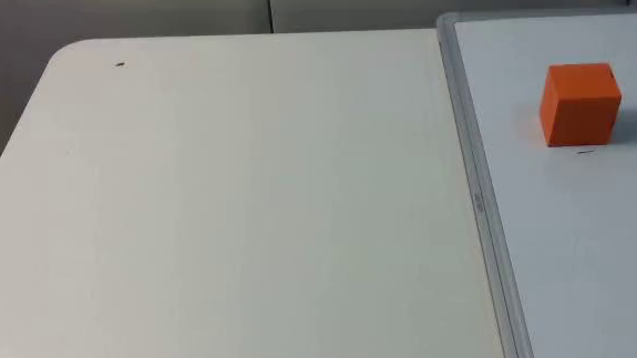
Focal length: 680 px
**Please work out how wide the orange cube is.
Options: 6 centimeters | 3 centimeters | 4 centimeters | 10 centimeters**
6 centimeters

